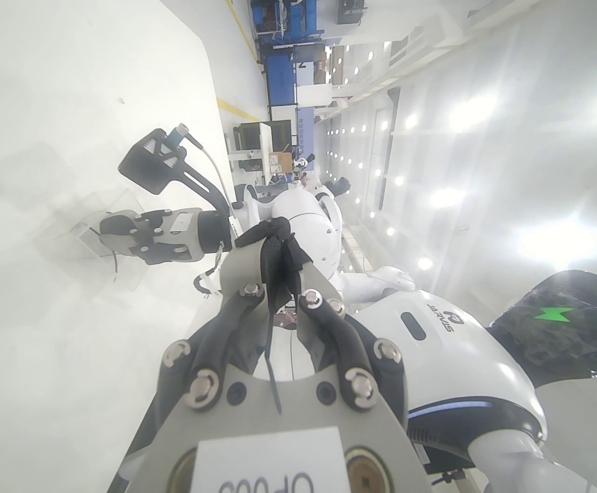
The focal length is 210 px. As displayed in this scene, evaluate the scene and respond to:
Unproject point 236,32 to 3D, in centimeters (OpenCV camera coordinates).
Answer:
(-79.4, -333.0, 326.5)

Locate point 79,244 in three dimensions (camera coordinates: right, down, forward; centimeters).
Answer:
(-23.6, 0.0, 23.6)

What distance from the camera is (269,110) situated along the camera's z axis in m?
5.452

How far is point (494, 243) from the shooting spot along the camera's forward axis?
3494 millimetres

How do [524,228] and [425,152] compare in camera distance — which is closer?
[524,228]

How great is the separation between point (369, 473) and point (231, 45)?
4235 millimetres

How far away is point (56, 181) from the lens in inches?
8.55

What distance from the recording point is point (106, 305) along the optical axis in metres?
0.263

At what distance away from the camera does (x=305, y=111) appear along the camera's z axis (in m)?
5.680

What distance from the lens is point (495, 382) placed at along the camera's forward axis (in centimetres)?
34.1

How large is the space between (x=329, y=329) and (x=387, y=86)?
7.077 m

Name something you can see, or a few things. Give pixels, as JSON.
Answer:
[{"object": "clear box", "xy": [118, 200]}, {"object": "strand", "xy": [115, 258]}, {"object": "black zip tie", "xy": [274, 388]}]

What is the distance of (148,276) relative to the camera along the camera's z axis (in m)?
0.340

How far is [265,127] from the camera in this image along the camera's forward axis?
6.868 feet

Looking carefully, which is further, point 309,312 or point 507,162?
point 507,162

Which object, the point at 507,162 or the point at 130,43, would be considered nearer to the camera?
the point at 130,43

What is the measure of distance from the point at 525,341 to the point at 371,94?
6963 mm

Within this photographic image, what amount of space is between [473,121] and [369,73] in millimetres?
2998
